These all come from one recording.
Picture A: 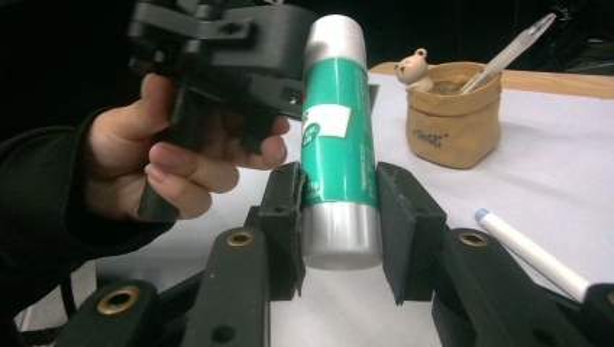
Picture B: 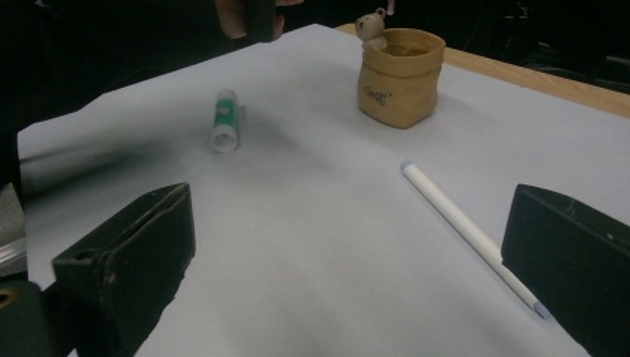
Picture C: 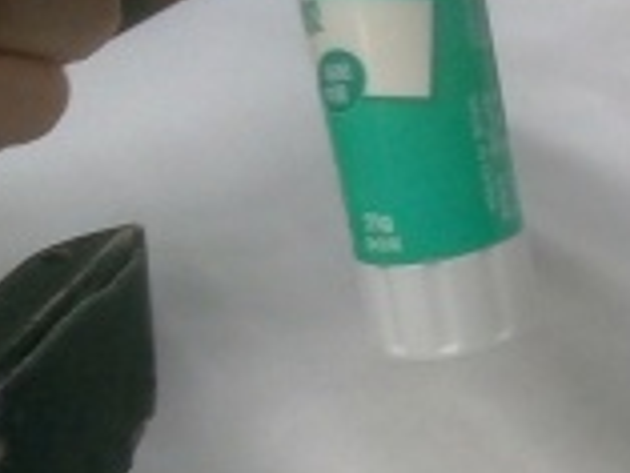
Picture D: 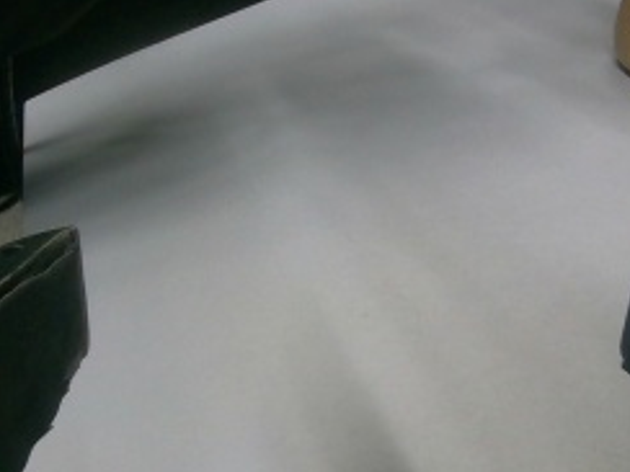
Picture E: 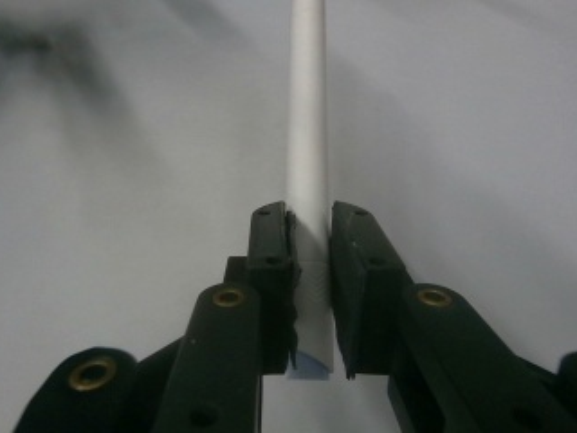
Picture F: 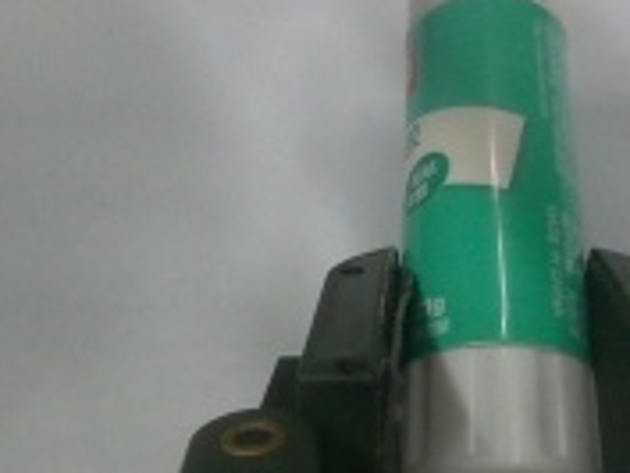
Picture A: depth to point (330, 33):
106 mm
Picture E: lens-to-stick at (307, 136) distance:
95 mm
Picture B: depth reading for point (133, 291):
63 mm
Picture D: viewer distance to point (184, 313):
246 mm
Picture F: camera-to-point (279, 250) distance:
154 mm
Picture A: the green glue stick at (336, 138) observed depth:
87 mm
